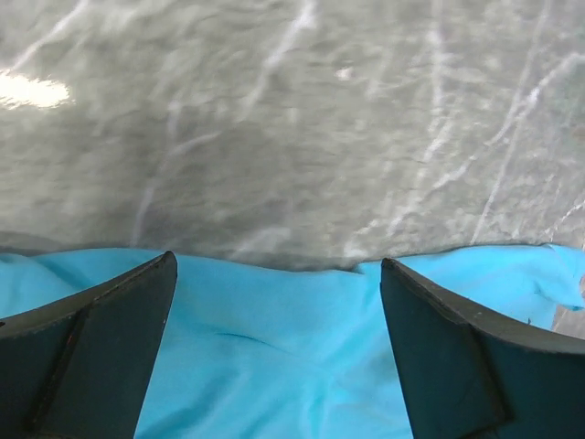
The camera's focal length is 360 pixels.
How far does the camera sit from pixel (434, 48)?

Its depth is about 266 mm.

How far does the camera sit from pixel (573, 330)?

Its depth is about 532 mm.

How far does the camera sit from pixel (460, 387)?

Its depth is about 79 mm.

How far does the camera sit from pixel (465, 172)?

Its depth is about 317 mm.

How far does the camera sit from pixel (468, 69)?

Its depth is about 289 mm.

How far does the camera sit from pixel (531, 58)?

Its depth is about 328 mm.

